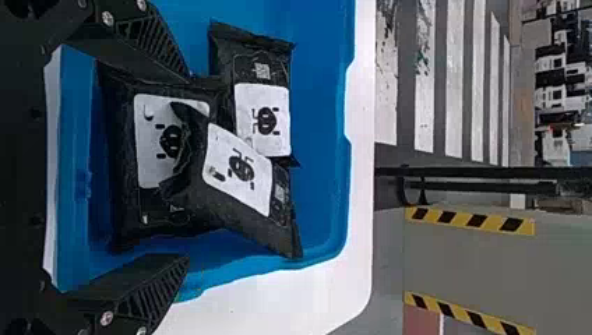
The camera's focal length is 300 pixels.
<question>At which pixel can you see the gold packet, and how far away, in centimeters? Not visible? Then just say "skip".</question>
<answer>skip</answer>
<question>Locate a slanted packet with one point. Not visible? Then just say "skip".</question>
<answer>(240, 210)</answer>
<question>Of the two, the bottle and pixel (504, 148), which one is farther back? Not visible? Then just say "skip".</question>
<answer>skip</answer>
